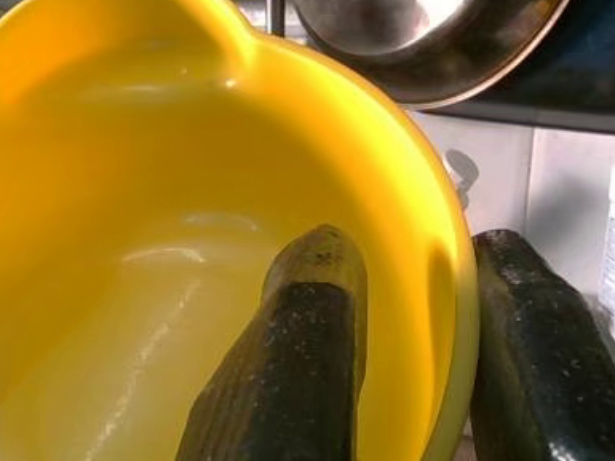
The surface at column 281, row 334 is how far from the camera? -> 2.7 inches.
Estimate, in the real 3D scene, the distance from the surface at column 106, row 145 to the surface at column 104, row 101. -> 0.4 inches.
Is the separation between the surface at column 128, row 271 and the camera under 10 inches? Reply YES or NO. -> YES.
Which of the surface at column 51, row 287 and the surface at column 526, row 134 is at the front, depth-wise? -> The surface at column 51, row 287.
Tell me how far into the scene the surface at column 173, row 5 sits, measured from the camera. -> 5.6 inches.
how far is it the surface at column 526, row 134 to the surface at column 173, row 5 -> 15.2 inches.
